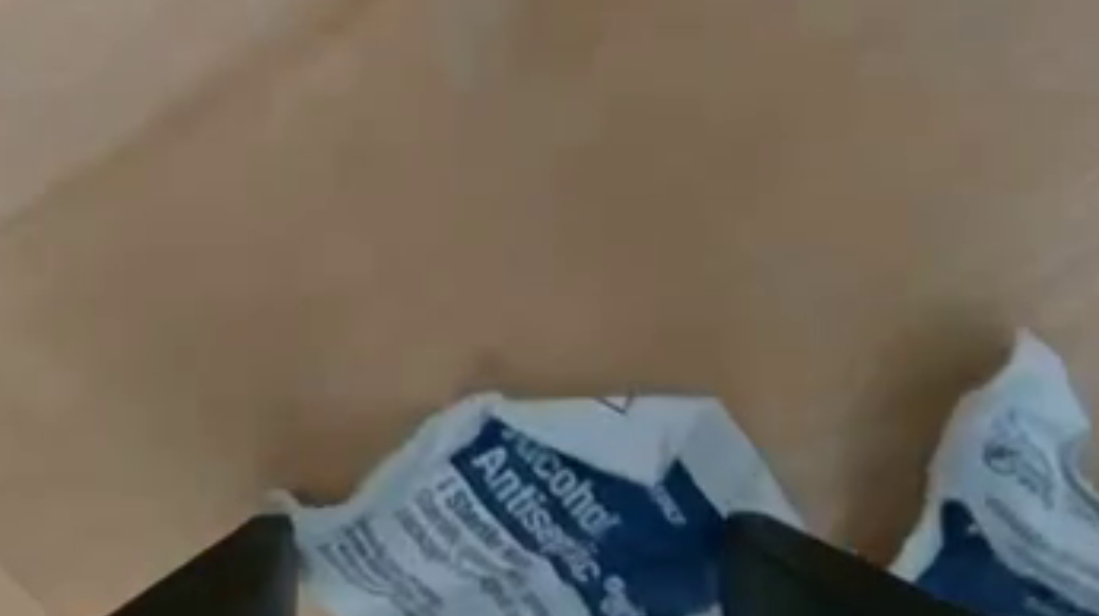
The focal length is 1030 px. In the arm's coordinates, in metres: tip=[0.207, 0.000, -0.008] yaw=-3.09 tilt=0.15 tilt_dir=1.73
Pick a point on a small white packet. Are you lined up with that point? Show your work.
Small white packet: pixel (1024, 550)
Going straight down, the gripper lands at: (503, 548)
Gap right in the picture ~ 0.053 m
Gap up in the picture ~ 0.002 m
Picture right, in the arm's axes = (cos(yaw), sin(yaw)) = (cos(-3.09), sin(-3.09)) = (-0.999, -0.052)
Picture up, in the arm's axes = (-sin(yaw), cos(yaw)) = (0.052, -0.999)
Move = gap right * picture right + gap up * picture up = 0.053 * (-0.999, -0.052) + 0.002 * (0.052, -0.999) = (-0.053, -0.005) m
Target = tip + move = (0.207, 0.000) + (-0.053, -0.005) = (0.154, -0.005) m
Length of the move = sqrt((-0.053)**2 + (-0.005)**2) = 0.053 m
Lined up (within 0.02 m)? 0.053 >= 0.02, so no
